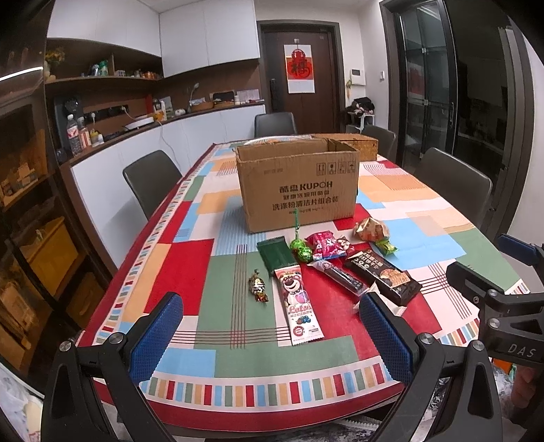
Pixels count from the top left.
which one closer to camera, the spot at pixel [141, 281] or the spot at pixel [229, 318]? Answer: spot at pixel [229, 318]
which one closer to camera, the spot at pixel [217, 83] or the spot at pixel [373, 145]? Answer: spot at pixel [373, 145]
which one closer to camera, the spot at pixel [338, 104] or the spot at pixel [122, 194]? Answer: spot at pixel [122, 194]
